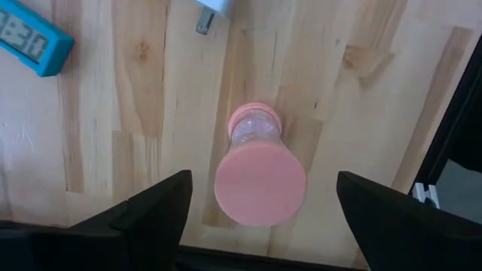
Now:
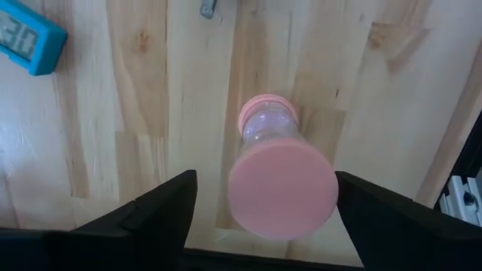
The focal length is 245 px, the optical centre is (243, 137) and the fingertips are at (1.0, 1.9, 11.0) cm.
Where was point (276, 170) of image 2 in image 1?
[253, 167]
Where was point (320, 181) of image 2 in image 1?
[292, 179]
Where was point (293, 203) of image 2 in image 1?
[266, 196]
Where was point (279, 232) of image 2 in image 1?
[257, 218]
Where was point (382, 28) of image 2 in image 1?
[354, 50]
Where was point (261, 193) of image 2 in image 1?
[240, 186]
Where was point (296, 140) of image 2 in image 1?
[276, 144]
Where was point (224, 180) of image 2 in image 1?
[212, 178]
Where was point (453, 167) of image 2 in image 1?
[417, 175]
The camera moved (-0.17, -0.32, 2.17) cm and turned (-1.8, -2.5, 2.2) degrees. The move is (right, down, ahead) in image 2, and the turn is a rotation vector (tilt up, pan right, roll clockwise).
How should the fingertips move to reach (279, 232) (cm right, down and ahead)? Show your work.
In image 1: (257, 218)
Lens distortion: small
Corrected for the turn = (257, 218) rotated by (1.8, 2.5, -2.2) degrees = (271, 209)
Shift in y = 209 - 232 = -23 px
Pixels from centre = 209 - 137 = 72 px
Depth = (focal length * move down - pixels from centre * move ahead) / shift = (245 * (-0.32) - 72 * 2.17) / (-23) = (-78.4 - 156.24) / (-23) = -234.64 / (-23) = 10.2 cm
Right of the camera = (x - centre x) * depth / focal length = (279 - 243) * 10.2 / 245 = 1.5 cm
Down from the camera = (y - centre y) * depth / focal length = (232 - 137) * 10.2 / 245 = 4.0 cm
Offset = (right, down, depth) - fingertips = (1.5, 4.0, 10.2) - (1.0, 1.9, 11.0) = (0.5, 2.1, -0.8) cm
Would the fingertips close on that exact spot? maybe
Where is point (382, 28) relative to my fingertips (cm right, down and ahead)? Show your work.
In image 1: (354, 50)
Lens distortion: small
Corrected for the turn = (354, 50) rotated by (1.8, 2.5, -2.2) degrees = (365, 35)
Shift in x = 365 - 382 = -17 px
Pixels from centre = 365 - 243 = 122 px
Depth = (focal length * move right - pixels from centre * move ahead) / shift = (245 * (-0.17) - 122 * 2.17) / (-17) = (-41.65 - 264.74) / (-17) = -306.39 / (-17) = 18.0 cm
Right of the camera ~ 10.3 cm
Down from the camera ~ -8.2 cm
Offset = (right, down, depth) - fingertips = (10.3, -8.2, 18.0) - (1.0, 1.9, 11.0) = (9.3, -10.1, 7.0) cm
Would the fingertips close on that exact spot? no
